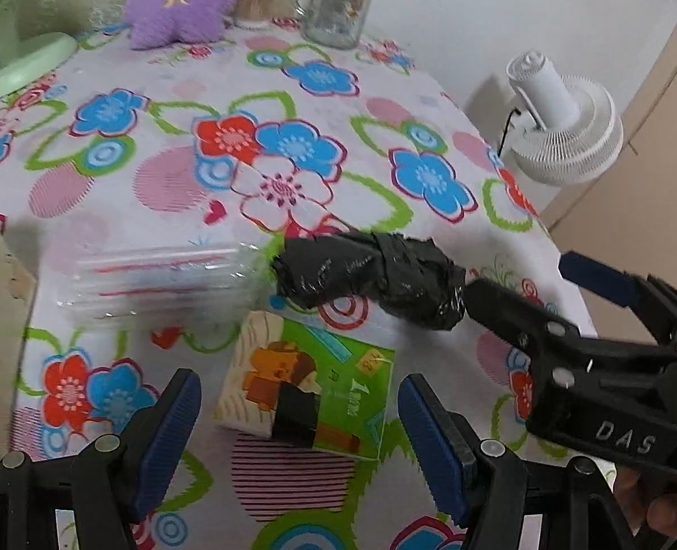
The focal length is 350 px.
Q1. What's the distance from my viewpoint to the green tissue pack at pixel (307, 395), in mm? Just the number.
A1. 138

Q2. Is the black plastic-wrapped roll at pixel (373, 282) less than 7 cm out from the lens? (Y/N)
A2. N

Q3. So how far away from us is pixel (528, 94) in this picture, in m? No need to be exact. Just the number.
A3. 0.53

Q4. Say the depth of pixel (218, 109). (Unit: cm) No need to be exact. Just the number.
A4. 26

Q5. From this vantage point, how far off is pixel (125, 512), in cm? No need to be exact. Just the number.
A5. 5

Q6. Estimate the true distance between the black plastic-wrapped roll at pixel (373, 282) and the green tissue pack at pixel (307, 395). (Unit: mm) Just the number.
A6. 62

